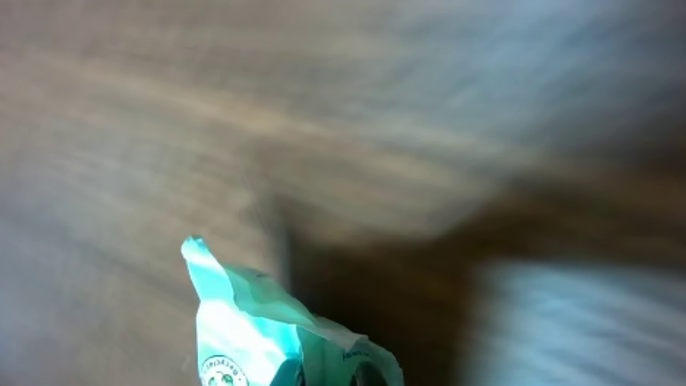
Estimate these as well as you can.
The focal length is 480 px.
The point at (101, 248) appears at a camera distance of 18.4 cm.
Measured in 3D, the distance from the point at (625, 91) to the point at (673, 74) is 0.6 cm.
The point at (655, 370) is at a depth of 9.1 cm.
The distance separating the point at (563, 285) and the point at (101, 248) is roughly 16.6 cm.
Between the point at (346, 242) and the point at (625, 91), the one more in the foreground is the point at (625, 91).
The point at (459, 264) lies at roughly 10.4 cm from the camera.
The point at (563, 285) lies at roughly 9.4 cm from the camera.
